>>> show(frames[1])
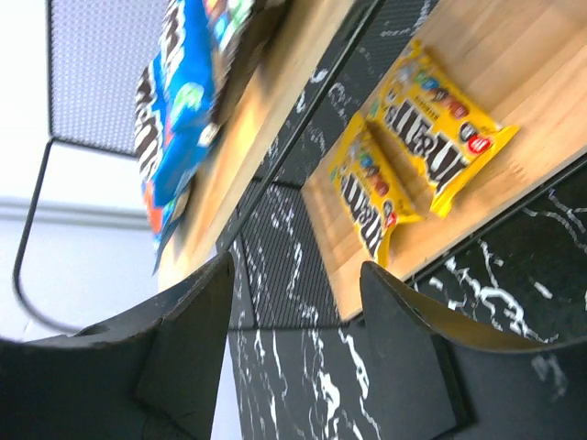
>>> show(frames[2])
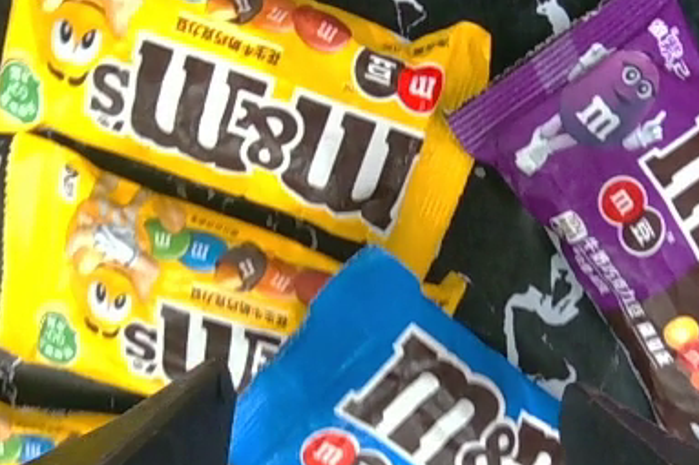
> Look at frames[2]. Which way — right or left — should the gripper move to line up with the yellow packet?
left
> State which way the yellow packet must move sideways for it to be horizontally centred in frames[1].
left
